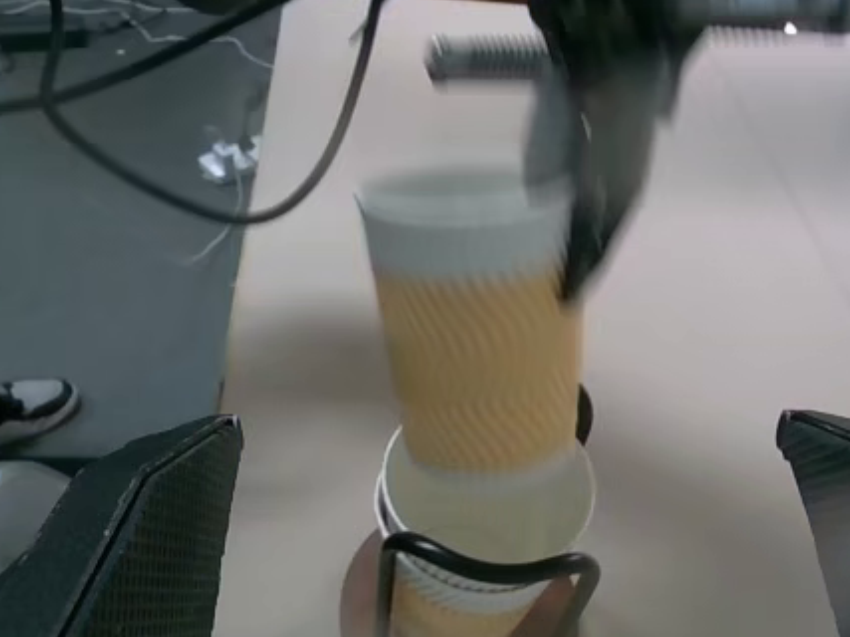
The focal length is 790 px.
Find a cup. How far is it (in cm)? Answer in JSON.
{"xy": [468, 251], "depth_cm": 18.9}
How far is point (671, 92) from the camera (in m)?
0.217
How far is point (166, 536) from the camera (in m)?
0.076
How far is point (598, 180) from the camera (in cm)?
20.8
